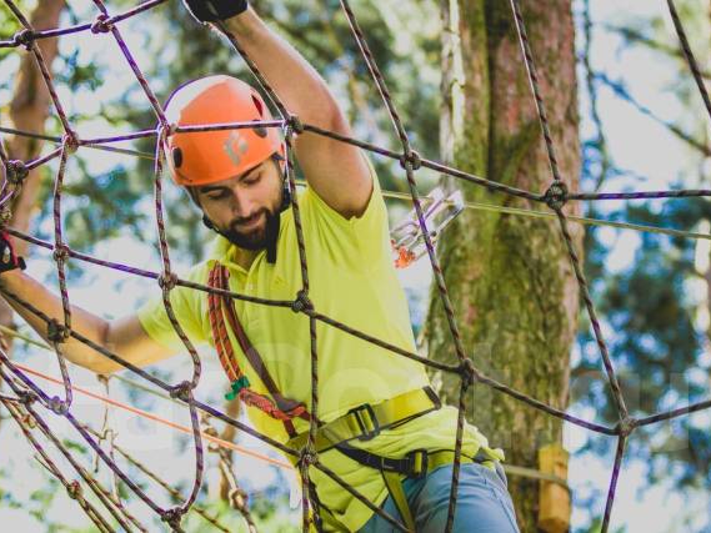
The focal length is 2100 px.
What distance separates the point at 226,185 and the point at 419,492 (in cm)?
69

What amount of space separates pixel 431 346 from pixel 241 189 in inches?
69.3

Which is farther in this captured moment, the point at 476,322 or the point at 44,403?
the point at 476,322

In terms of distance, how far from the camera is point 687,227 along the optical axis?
48.9 ft

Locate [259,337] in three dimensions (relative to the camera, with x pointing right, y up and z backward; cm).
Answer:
(-18, -13, -397)

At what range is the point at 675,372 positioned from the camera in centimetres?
1613

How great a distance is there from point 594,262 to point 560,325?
10202mm

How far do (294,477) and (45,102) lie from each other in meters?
4.86

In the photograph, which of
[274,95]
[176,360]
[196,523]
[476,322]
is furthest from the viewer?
[176,360]

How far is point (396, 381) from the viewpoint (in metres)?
3.85

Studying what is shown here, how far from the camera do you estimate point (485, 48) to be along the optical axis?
6392mm

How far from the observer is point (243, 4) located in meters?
3.48

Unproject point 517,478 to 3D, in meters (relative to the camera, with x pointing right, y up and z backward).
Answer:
(0.42, -0.54, -5.39)

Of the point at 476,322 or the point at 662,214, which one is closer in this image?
the point at 476,322

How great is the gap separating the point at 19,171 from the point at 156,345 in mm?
853

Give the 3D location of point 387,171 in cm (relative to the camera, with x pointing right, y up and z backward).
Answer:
(22, 64, -1412)

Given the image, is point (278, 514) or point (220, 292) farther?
point (278, 514)

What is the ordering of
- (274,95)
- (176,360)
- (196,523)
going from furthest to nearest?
(176,360) > (196,523) > (274,95)

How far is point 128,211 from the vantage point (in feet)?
42.9

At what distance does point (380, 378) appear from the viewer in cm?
382

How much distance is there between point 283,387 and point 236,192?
1.24 feet

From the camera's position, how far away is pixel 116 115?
13.0 metres

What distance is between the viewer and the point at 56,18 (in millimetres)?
9238
